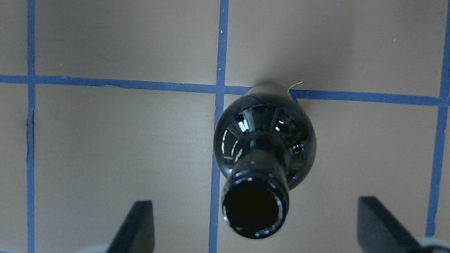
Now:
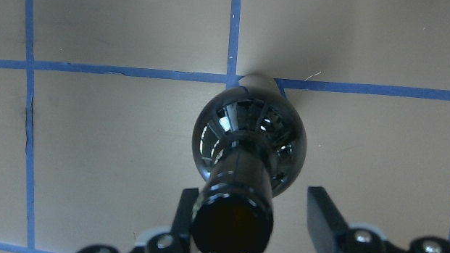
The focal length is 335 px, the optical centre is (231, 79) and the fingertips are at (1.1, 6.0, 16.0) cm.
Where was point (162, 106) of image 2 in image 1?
[156, 115]
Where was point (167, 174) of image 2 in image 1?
[161, 180]
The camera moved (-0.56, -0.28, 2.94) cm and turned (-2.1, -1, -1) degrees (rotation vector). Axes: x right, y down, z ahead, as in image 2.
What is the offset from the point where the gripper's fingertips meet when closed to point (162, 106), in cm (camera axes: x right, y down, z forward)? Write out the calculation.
Match in image 1: (156, 115)
Lens distortion: small
With the camera's turn undone = (156, 115) rotated by (2.1, 1, 1) degrees = (162, 101)
Shift in y = 101 - 106 = -5 px, too small to triangulate
Estimated depth ~ 37.6 cm
Right of the camera = (x - centre x) * depth / focal length = (162 - 231) * 37.6 / 335 = -7.7 cm
Down from the camera = (y - centre y) * depth / focal length = (106 - 79) * 37.6 / 335 = 3.0 cm
From the fingertips = (right, down, depth) - fingertips = (-7.7, 3.0, 37.6) - (1.1, 6.0, 16.0) = (-8.8, -3.0, 21.6) cm
Is that point where the fingertips would close? no
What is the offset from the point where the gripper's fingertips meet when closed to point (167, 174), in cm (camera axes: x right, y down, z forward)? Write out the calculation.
Match in image 1: (161, 180)
Lens distortion: small
With the camera's turn undone = (161, 180) rotated by (2.1, 1, 1) degrees = (166, 165)
Shift in y = 165 - 174 = -9 px, too small to triangulate
Estimated depth ~ 38.3 cm
Right of the camera = (x - centre x) * depth / focal length = (167 - 231) * 38.3 / 335 = -7.3 cm
Down from the camera = (y - centre y) * depth / focal length = (174 - 79) * 38.3 / 335 = 10.9 cm
From the fingertips = (right, down, depth) - fingertips = (-7.3, 10.9, 38.3) - (1.1, 6.0, 16.0) = (-8.4, 4.9, 22.3) cm
Is that point where the fingertips would close? no
